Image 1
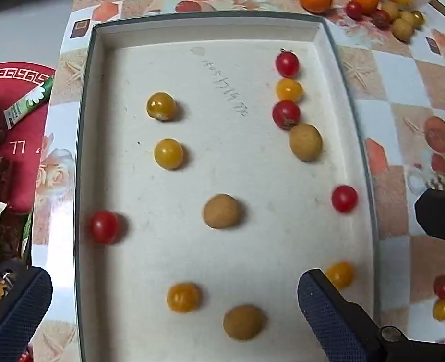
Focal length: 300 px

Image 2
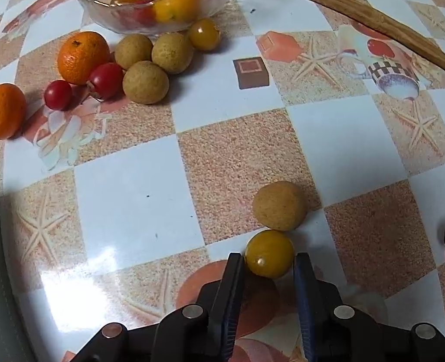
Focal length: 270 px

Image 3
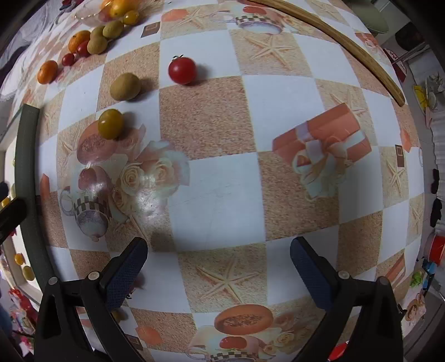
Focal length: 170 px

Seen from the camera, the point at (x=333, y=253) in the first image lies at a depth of 21.8 centimeters.
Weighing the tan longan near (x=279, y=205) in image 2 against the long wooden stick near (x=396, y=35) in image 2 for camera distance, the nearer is the tan longan.
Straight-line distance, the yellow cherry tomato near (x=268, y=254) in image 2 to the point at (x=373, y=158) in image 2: 9.2 centimeters.
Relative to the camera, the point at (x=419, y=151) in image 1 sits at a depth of 24.8 centimeters.
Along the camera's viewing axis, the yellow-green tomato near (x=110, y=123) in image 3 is 10.0 centimeters out.
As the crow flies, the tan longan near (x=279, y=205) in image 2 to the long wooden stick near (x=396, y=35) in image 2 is 19.1 centimeters.
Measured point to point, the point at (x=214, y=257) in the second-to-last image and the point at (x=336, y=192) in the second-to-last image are 7.6 centimeters apart.
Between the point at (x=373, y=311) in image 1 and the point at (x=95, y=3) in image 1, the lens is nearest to the point at (x=373, y=311) in image 1.
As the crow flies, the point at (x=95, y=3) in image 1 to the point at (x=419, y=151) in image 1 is 37.5 centimeters.
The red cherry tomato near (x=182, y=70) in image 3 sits 9.6 centimeters from the camera.
